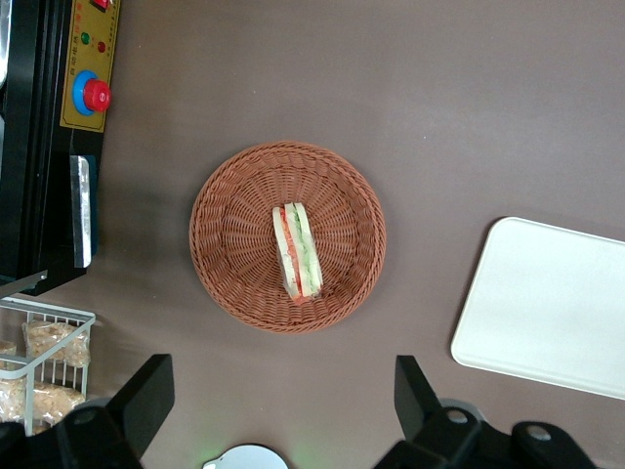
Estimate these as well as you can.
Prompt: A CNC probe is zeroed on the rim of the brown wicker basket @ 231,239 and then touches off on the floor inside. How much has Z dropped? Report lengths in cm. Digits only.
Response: 4

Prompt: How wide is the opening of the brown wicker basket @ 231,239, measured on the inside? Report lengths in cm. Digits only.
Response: 27

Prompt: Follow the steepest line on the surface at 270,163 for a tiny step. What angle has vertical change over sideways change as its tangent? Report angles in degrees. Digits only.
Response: 53

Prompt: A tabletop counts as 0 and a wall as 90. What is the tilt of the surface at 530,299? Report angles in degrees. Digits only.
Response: 0

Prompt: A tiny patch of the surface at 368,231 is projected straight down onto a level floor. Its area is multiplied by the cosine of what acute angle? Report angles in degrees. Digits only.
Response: 63

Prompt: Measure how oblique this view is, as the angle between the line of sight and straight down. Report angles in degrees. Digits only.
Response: 13

